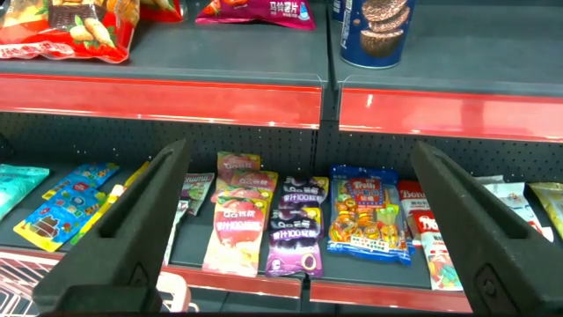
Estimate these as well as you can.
Operator: how far away is pixel (461, 99) from the camera in this shot
(Unit: cm) A rough figure will do. Say it as you would aloud.
Robot: Twenty-five centimetres
Operator: depth of the packets at (294, 231)
(Unit: cm) A rough figure will do. Say it as you would aloud.
Robot: Sixty-two centimetres
Operator: Please compute the straight-line distance between pixel (500, 273) and pixel (472, 209). (Unit: cm) A rough figure will do. Say it as you would aloud.
Robot: Two centimetres
